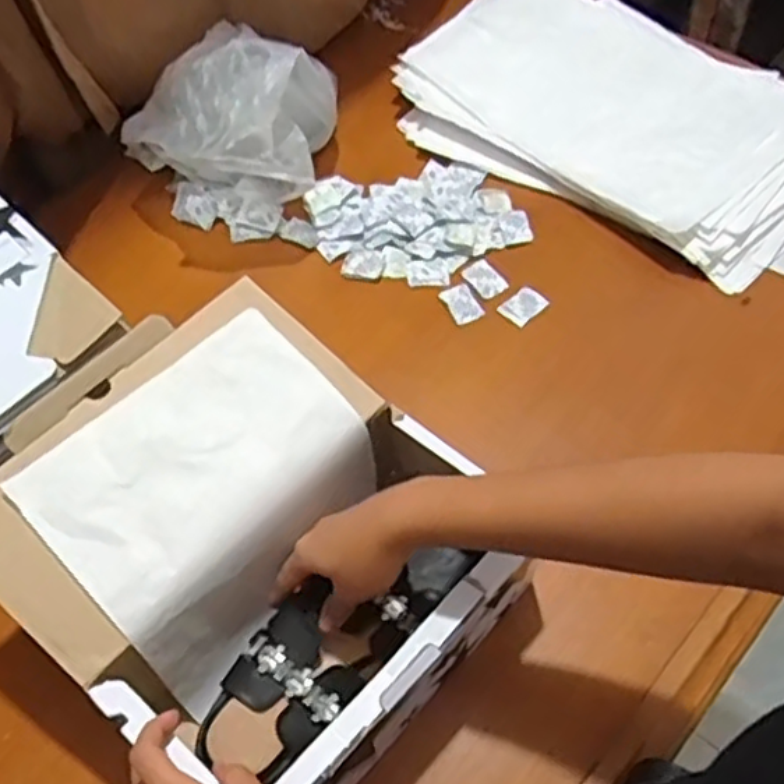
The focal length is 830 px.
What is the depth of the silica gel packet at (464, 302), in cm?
76.6
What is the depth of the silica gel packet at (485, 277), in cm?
77.7
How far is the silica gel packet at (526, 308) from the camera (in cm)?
76.2
